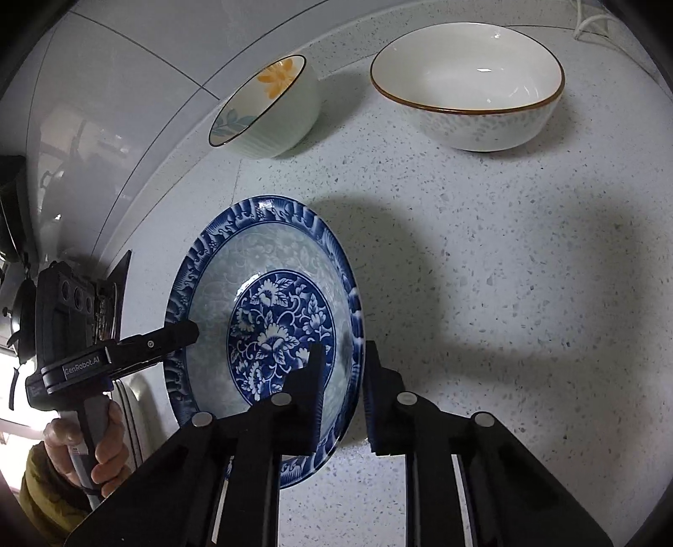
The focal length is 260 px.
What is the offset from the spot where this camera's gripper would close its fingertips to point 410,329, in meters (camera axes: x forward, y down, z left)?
(0.003, -0.012, -0.037)

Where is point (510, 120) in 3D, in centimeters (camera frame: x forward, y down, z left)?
(8.4, -7.7, -8.2)

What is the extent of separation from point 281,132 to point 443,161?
0.126m

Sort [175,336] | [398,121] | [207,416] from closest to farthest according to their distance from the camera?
[207,416] < [175,336] < [398,121]

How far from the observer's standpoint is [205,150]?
0.332 meters

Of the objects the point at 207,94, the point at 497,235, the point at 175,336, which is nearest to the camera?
the point at 497,235

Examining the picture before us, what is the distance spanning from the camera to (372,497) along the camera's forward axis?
114mm

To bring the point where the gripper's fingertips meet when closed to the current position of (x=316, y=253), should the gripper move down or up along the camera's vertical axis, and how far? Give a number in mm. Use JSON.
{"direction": "up", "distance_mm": 53}

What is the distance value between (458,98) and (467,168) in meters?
0.074

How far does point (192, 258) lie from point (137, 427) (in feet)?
0.913

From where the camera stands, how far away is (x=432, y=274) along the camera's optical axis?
0.133 metres

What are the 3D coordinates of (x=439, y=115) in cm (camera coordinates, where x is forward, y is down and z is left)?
(9.6, -7.9, -4.8)

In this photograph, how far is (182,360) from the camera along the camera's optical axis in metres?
0.161

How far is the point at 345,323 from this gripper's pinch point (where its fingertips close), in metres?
0.016

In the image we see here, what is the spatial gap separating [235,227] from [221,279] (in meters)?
0.042

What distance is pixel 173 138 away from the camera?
0.997ft

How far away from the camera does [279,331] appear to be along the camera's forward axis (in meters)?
0.159

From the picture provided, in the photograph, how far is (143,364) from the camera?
0.123 metres

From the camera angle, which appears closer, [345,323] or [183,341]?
[345,323]

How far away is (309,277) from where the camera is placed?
0.152 metres

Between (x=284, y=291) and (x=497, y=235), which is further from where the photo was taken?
(x=284, y=291)

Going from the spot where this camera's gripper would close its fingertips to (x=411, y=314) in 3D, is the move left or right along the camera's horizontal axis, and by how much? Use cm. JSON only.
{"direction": "right", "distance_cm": 3.8}

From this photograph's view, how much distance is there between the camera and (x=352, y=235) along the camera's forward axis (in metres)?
0.166

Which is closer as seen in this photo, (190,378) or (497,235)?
(497,235)

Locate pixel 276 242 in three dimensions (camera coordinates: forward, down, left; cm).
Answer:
(15.7, -2.5, 3.8)

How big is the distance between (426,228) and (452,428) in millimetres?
108

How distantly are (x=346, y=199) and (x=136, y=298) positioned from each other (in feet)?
1.545
